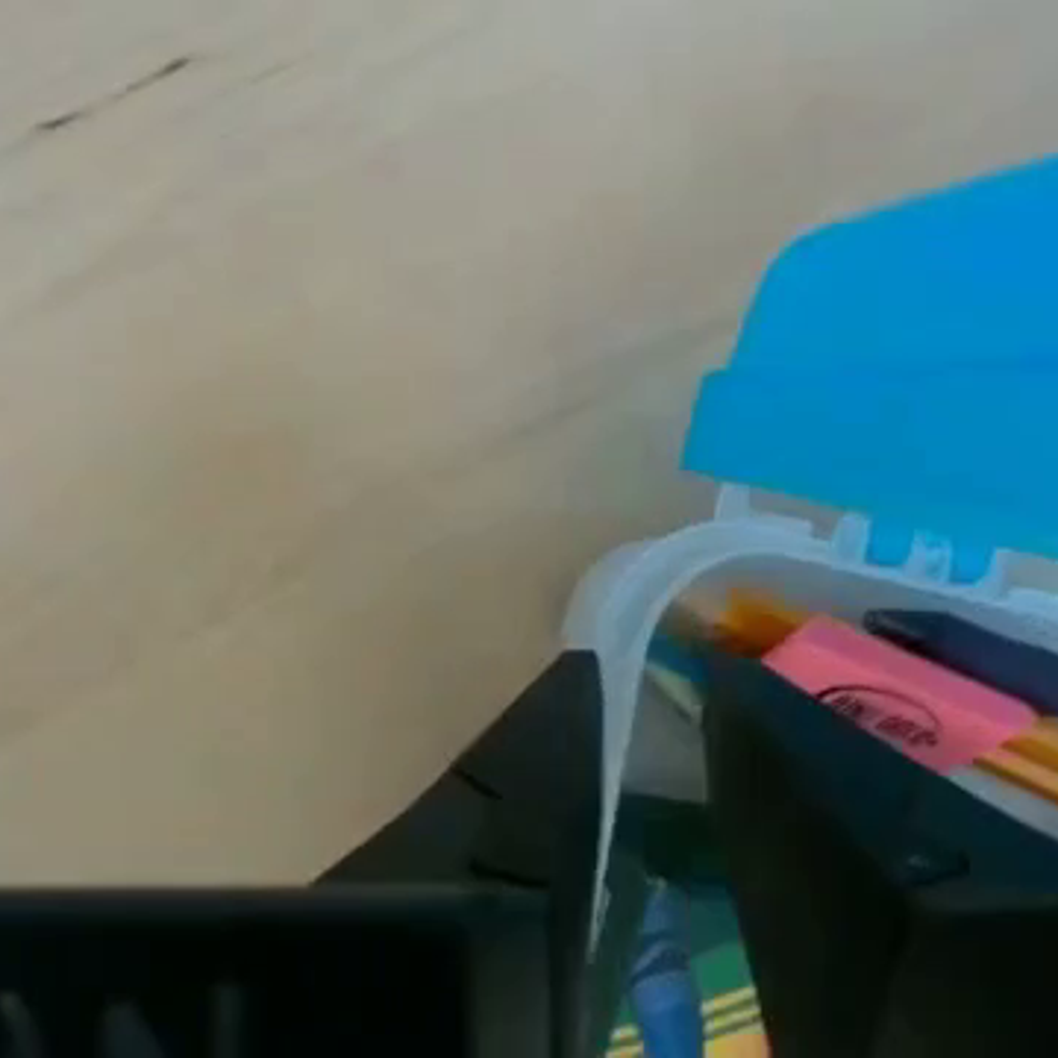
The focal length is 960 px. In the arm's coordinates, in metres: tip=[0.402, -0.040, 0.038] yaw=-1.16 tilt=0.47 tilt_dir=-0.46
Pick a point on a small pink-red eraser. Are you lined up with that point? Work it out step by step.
Small pink-red eraser: pixel (891, 700)
Going straight down, the gripper lands at: (537, 653)
Error right in the picture: about 0.049 m
Error up in the picture: about -0.007 m
Picture right, in the arm's axes = (cos(yaw), sin(yaw)) = (cos(-1.16), sin(-1.16)) = (0.399, -0.917)
Picture up, in the arm's axes = (-sin(yaw), cos(yaw)) = (0.917, 0.399)
Move = error right * picture right + error up * picture up = 0.049 * (0.399, -0.917) + (-0.007) * (0.917, 0.399) = (0.013, -0.048) m
Goal = tip + move = (0.402, -0.040) + (0.013, -0.048) = (0.415, -0.088) m
Distance to move = sqrt(0.013^2 + (-0.048)^2) = 0.050 m
Lined up (within 0.02 m)? 0.050 >= 0.02, so no
